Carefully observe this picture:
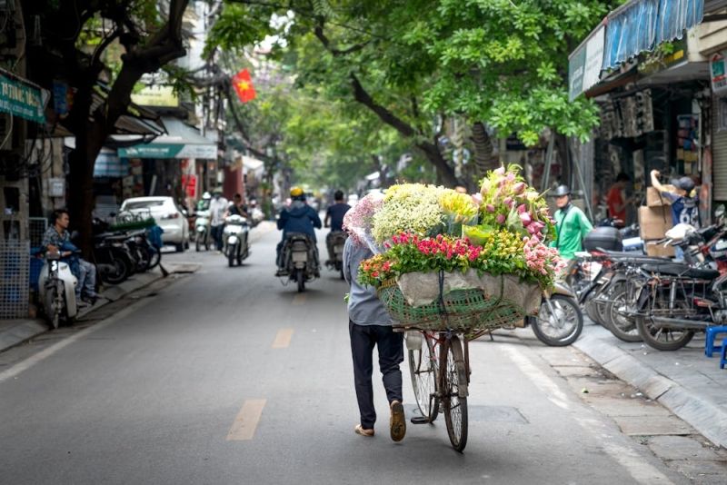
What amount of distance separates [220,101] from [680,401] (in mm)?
27908

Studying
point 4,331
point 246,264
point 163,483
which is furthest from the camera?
point 246,264

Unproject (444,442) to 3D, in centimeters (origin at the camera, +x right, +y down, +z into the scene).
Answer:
(57, 139, 712)

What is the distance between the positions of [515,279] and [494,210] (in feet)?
1.78

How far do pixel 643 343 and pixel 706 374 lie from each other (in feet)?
6.87

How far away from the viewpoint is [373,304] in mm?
7113

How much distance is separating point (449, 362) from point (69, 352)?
20.3ft

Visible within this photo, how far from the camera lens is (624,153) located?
2220 cm

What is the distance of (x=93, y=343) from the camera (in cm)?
1240

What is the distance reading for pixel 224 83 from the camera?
31.2m

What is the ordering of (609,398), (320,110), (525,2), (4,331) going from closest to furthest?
(609,398) < (4,331) < (525,2) < (320,110)

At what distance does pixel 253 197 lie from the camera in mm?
65875

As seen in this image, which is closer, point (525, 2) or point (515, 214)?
point (515, 214)

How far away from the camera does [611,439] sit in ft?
24.2

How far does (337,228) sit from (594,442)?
14662 mm

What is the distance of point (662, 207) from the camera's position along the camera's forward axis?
15.5m

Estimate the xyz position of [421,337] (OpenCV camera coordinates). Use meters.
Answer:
(0.42, 0.69, 7.39)

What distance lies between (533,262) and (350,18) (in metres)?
17.0

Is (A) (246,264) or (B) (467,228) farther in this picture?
(A) (246,264)

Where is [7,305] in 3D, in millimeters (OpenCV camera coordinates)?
(-4819, 856, 13875)

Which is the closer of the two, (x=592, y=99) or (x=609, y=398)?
(x=609, y=398)

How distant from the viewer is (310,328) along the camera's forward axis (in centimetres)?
1338

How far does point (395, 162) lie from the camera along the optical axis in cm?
5156
